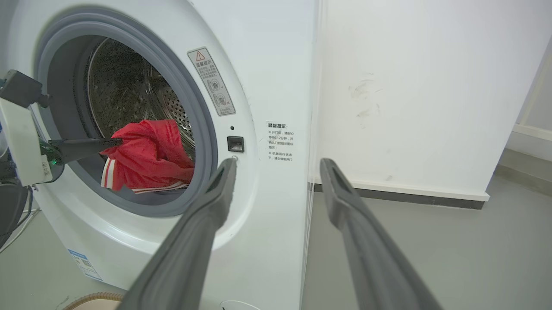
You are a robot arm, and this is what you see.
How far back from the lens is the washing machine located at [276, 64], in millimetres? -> 214
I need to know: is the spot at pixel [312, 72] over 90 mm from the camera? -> Yes
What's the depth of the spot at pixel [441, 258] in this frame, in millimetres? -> 656
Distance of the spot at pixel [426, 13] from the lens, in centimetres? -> 64.2
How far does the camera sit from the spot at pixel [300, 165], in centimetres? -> 25.7
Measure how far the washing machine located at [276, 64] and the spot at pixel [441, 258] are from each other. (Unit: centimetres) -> 81.6
